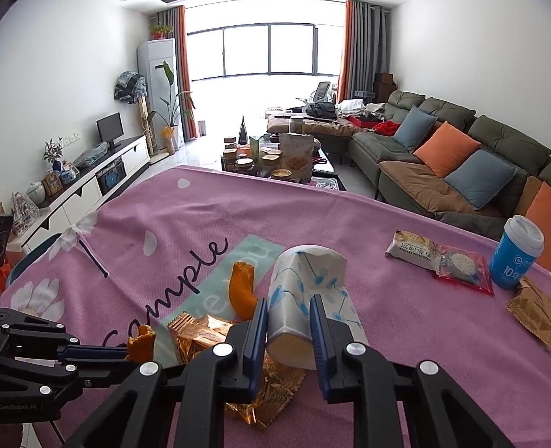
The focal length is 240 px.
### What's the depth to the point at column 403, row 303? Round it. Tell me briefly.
The camera sees the point at column 403, row 303 at a depth of 7 inches.

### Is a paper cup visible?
Yep

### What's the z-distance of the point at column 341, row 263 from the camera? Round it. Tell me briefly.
The distance between the lens and the point at column 341, row 263 is 6 inches.

